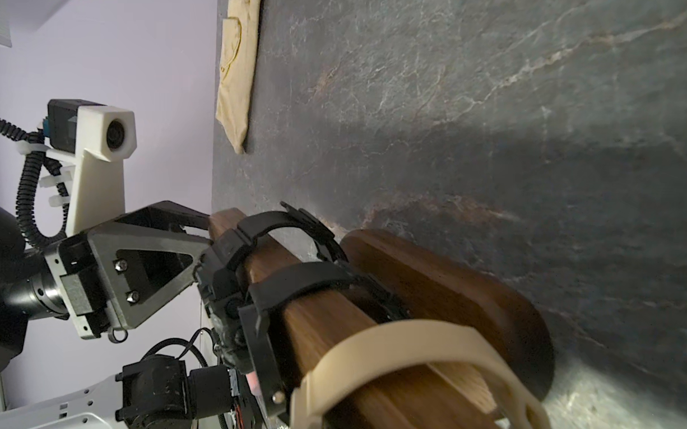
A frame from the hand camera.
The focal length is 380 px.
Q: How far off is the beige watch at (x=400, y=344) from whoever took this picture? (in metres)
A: ~0.090 m
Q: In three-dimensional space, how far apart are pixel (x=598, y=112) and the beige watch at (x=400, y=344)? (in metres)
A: ~0.097 m
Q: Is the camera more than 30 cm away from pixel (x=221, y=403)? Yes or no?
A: yes
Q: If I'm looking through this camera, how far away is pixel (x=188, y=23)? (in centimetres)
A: ~62.7 cm
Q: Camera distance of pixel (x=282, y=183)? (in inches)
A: ~14.4 in
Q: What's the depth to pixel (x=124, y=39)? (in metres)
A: ~0.587 m
